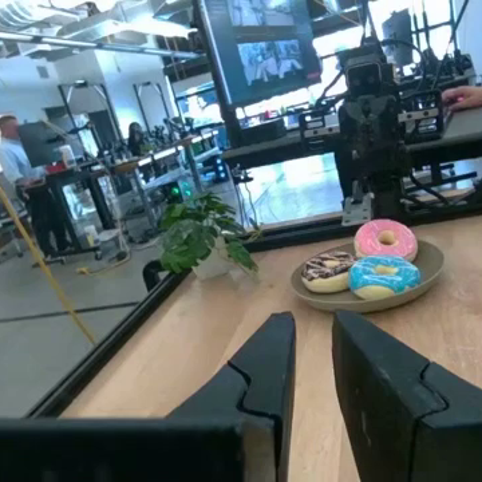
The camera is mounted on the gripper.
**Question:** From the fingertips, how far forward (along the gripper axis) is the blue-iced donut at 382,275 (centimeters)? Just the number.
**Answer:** 36.6

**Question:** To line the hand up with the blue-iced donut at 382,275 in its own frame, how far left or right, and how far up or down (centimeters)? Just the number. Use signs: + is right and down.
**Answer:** [12.1, 14.9]

